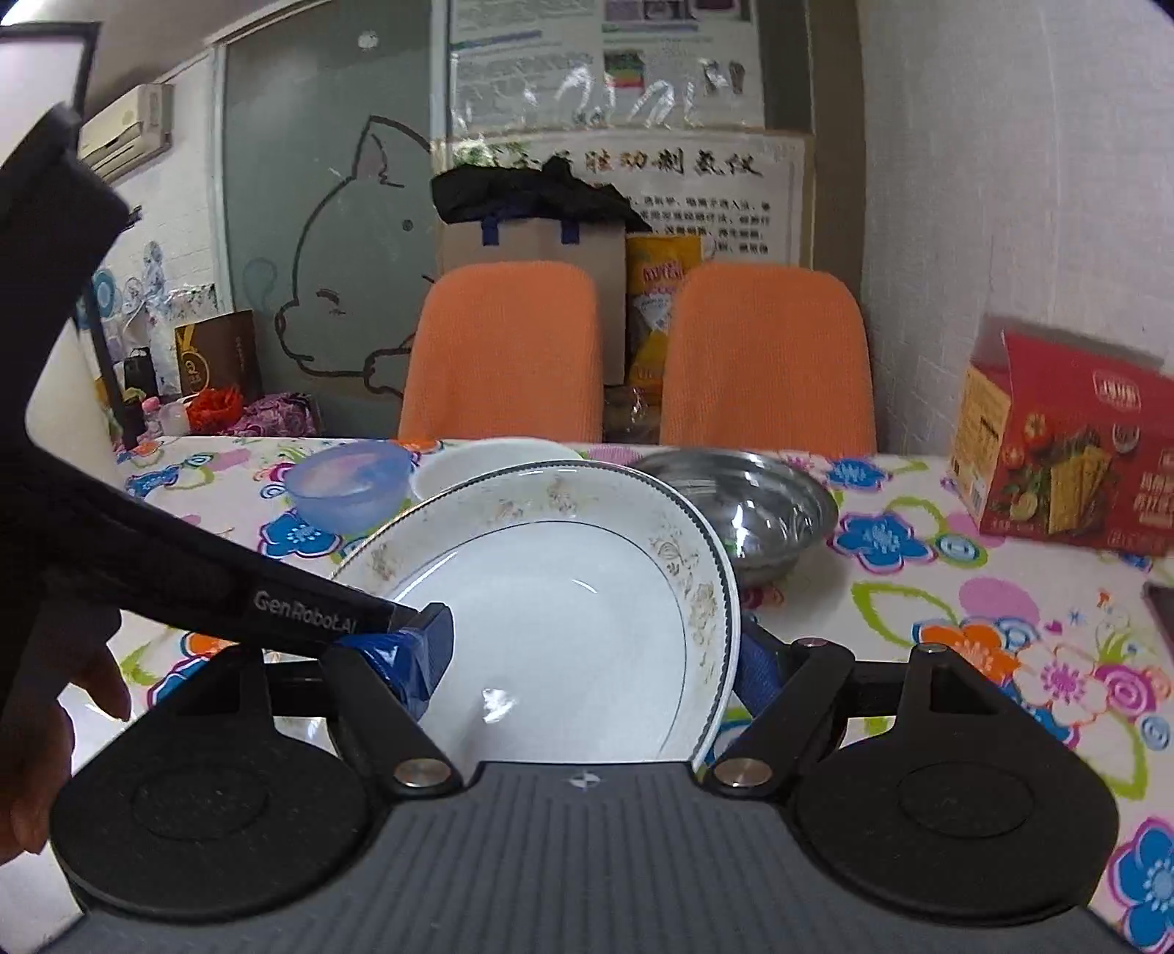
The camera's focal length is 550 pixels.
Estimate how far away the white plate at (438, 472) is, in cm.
39.7
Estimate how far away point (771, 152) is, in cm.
109.9
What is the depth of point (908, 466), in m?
0.461
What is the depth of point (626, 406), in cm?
115.7
